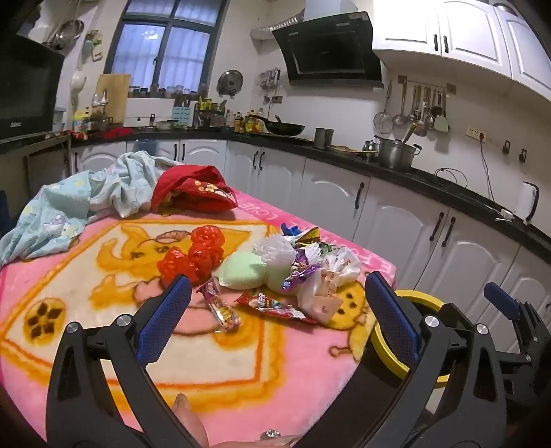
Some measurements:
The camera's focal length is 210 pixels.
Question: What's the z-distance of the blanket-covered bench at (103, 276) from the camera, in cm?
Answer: Somewhere near 25.2 cm.

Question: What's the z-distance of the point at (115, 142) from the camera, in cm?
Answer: Somewhere near 103.3 cm.

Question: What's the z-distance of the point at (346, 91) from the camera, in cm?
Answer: Somewhere near 137.5 cm.

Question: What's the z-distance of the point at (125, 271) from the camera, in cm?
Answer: Somewhere near 27.9 cm.

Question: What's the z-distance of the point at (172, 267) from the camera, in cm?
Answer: Somewhere near 27.1 cm.

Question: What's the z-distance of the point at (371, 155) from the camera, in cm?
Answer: Somewhere near 123.2 cm.

